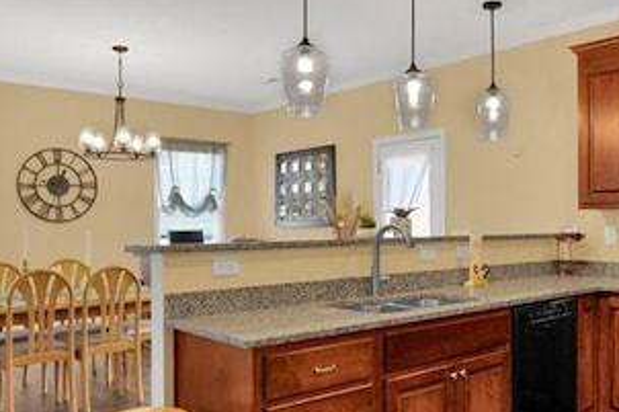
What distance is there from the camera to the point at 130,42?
5.13 m

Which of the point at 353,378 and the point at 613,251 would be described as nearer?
the point at 353,378

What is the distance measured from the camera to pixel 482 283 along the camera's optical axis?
361cm

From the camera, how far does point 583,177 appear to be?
12.9 ft

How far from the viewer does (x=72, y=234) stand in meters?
6.56

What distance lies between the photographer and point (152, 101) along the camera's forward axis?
23.4 feet

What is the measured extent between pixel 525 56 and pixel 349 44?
4.50 feet

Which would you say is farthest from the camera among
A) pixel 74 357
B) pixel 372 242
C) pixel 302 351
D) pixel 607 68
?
pixel 74 357

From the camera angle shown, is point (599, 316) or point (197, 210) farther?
point (197, 210)

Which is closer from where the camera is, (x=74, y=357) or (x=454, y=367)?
(x=454, y=367)

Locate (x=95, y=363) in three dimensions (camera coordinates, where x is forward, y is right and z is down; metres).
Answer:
(6.01, -1.94, 1.46)

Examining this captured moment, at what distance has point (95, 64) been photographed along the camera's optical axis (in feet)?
19.2

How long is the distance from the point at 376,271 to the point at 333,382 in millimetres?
913

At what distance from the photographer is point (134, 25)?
15.4 feet

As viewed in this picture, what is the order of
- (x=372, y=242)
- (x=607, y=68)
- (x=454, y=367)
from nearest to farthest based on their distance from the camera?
(x=454, y=367) → (x=372, y=242) → (x=607, y=68)

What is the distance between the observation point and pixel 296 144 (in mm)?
7160

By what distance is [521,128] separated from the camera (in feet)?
15.3

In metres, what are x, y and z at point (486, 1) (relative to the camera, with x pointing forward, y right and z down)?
(4.03, 1.15, -1.32)

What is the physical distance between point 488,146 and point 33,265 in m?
4.39

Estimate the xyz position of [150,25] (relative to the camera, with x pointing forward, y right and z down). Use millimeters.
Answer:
(4695, -1103, -1273)

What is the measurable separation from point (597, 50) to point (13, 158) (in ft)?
17.1

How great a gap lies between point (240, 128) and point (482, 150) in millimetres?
3580

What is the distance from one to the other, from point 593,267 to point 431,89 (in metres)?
1.84
